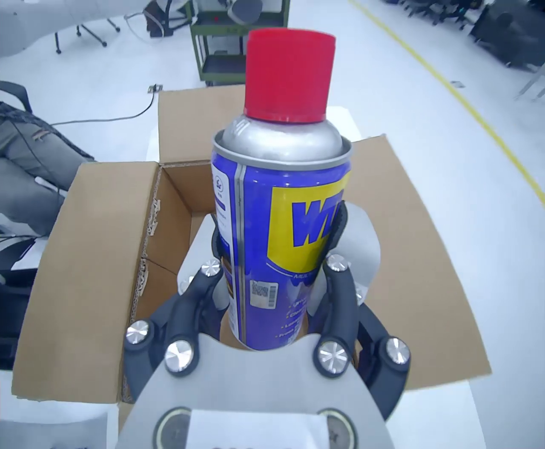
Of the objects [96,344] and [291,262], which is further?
[96,344]

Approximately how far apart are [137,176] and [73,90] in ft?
7.296

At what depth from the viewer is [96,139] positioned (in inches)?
52.87

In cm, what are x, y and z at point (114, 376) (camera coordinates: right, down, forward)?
(-14.6, 15.4, 18.5)

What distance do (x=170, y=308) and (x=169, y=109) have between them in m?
0.337

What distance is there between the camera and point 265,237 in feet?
0.272

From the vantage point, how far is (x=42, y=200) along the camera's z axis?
663 millimetres

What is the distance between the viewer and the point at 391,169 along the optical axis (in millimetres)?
263

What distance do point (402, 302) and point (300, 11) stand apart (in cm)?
376.6

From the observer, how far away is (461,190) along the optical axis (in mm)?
1262

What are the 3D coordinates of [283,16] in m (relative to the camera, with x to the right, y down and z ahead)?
(0.134, -1.382, 1.284)

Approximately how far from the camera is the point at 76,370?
0.607 feet

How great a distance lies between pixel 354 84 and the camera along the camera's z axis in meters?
1.764

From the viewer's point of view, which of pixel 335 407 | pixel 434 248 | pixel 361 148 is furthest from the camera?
pixel 361 148

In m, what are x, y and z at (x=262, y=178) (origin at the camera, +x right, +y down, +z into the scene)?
(-0.001, -0.014, 0.070)

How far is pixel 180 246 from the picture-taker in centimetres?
36.8

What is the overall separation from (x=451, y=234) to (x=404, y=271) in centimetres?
132.5

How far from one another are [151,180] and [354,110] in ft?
5.888

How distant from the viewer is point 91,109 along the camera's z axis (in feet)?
4.885

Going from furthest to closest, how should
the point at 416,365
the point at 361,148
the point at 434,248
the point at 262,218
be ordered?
the point at 361,148 → the point at 434,248 → the point at 416,365 → the point at 262,218

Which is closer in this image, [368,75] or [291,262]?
[291,262]

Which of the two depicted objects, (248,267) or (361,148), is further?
(361,148)

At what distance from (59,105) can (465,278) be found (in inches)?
120.37
